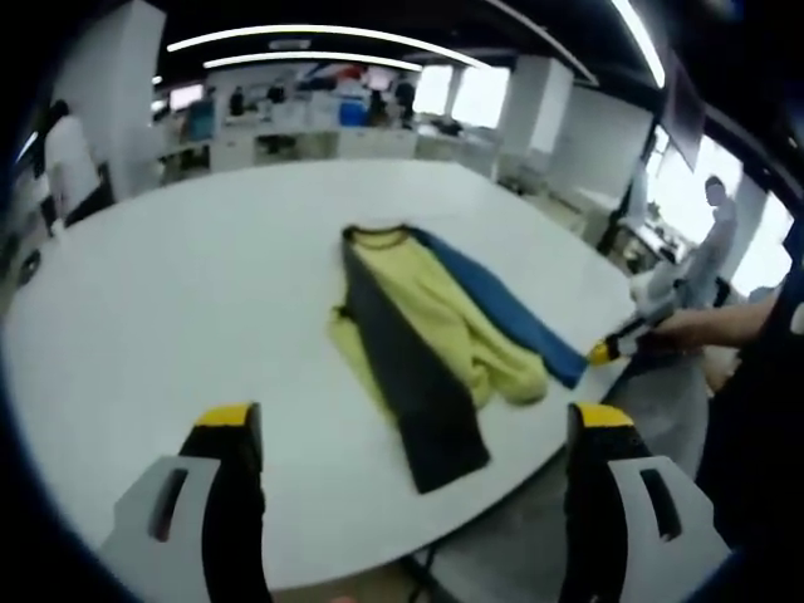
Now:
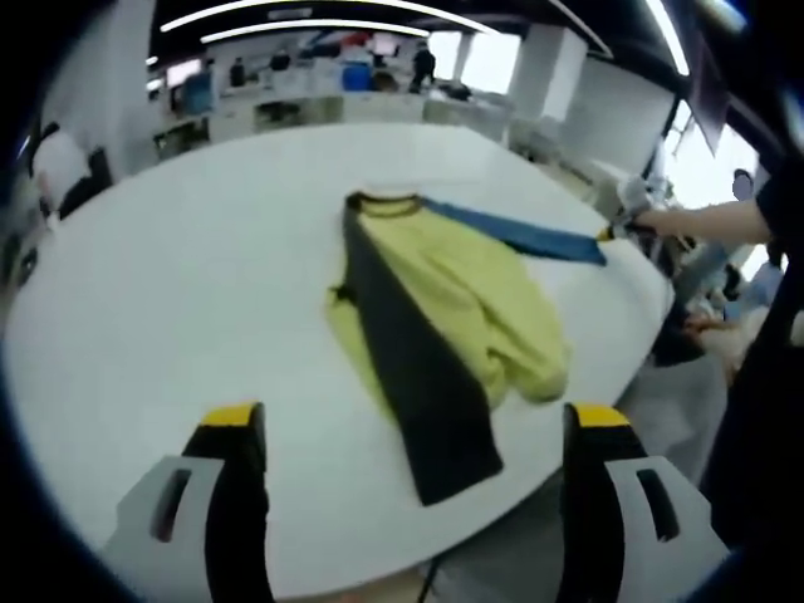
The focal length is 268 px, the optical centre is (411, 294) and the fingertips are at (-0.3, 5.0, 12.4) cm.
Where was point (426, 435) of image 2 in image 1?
[421, 430]
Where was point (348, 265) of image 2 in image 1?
[348, 289]
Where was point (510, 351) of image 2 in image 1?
[492, 359]
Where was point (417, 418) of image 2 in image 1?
[412, 416]
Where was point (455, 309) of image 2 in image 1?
[442, 325]
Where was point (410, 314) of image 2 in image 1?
[403, 330]
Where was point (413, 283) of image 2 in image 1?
[405, 304]
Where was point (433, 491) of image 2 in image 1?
[429, 481]
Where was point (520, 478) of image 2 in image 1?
[509, 469]
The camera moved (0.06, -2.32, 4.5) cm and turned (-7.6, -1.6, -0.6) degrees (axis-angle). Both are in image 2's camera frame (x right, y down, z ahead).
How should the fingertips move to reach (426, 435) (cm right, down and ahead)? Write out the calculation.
In image 1: (421, 430)
Lens distortion: small
Without the rotation = (421, 430) rotated by (7.6, 1.6, 0.6) degrees = (427, 388)
Shift in y = 388 - 435 = -47 px
Pixels from centre = 388 - 294 = 94 px
Depth = (focal length * move down - pixels from centre * move ahead) / shift = (268 * (-2.32) - 94 * 4.5) / (-47) = (-621.76 - 423) / (-47) = -1044.76 / (-47) = 22.2 cm
Right of the camera: about 1.3 cm
Down from the camera: about 13.0 cm
Offset = (right, down, depth) - fingertips = (1.3, 13.0, 22.2) - (-0.3, 5.0, 12.4) = (1.6, 8.0, 9.8) cm
Would closing now pinch that exact spot? no
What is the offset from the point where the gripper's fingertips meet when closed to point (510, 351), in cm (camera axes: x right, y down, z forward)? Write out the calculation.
In image 1: (492, 359)
Lens distortion: small
Without the rotation = (492, 359) rotated by (7.6, 1.6, 0.6) degrees = (498, 324)
Shift in y = 324 - 351 = -27 px
Pixels from centre = 324 - 294 = 30 px
Depth = (focal length * move down - pixels from centre * move ahead) / shift = (268 * (-2.32) - 30 * 4.5) / (-27) = (-621.76 - 135) / (-27) = -756.76 / (-27) = 28.0 cm
Right of the camera: about 11.0 cm
Down from the camera: about 6.3 cm
Offset = (right, down, depth) - fingertips = (11.0, 6.3, 28.0) - (-0.3, 5.0, 12.4) = (11.3, 1.3, 15.6) cm
Would closing now pinch that exact spot? no
